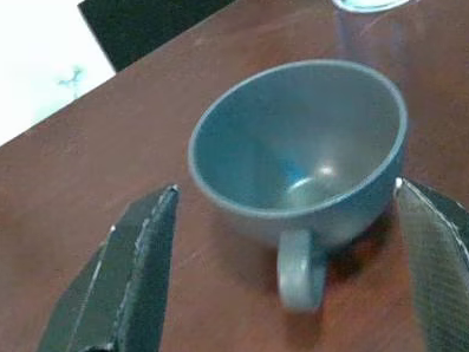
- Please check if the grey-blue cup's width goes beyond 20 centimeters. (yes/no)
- no
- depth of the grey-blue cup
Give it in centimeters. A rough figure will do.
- 27 centimeters or so.
